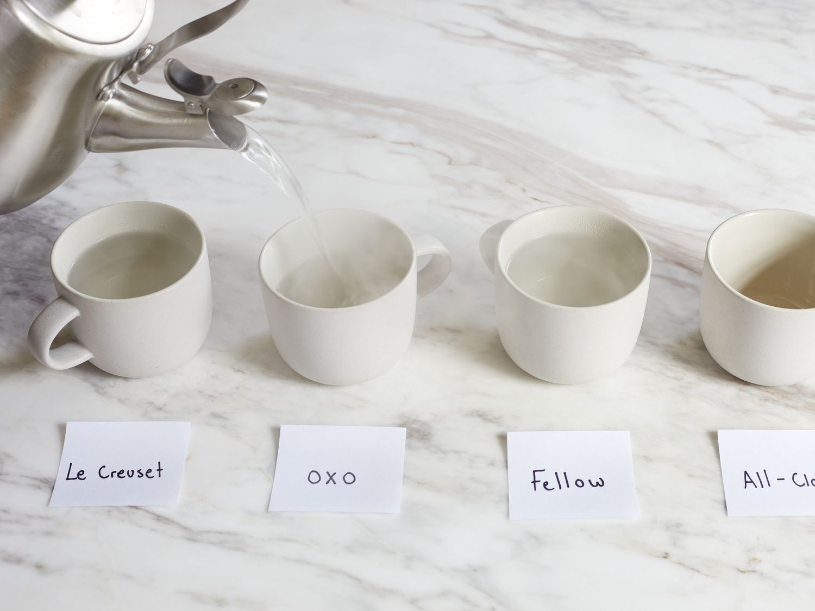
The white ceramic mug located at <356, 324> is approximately 10.1 cm in width.
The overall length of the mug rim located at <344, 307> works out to 8.7 cm.
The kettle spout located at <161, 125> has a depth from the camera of 67.8 cm.
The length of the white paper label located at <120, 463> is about 7.4 cm.
